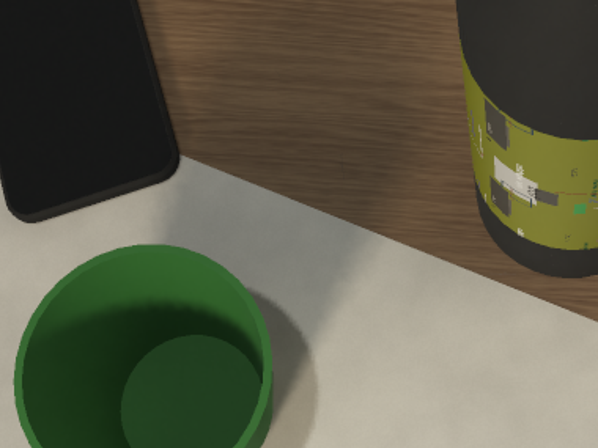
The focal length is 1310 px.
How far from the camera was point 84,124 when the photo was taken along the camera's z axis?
1.843 ft

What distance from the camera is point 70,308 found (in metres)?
0.478

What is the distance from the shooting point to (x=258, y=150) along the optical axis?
55.5cm

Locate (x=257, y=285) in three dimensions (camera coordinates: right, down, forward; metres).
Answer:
(-0.017, 0.025, 0.536)

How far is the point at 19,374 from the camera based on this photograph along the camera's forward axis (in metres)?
0.461

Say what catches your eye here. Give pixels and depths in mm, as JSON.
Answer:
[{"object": "phone", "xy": [59, 55], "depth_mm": 574}, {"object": "cup", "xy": [145, 376], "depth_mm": 528}]

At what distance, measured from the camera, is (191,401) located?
1.711 feet

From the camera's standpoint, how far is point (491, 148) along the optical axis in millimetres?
422

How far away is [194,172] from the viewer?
0.556 m

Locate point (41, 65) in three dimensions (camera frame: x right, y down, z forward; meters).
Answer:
(-0.110, -0.068, 0.574)

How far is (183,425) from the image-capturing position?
51.9 cm
